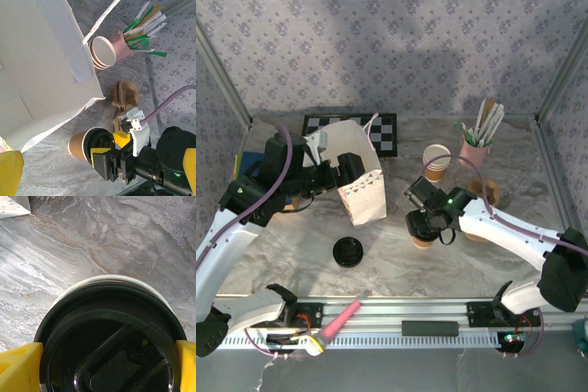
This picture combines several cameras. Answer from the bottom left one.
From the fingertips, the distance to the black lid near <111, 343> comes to 7 millimetres.
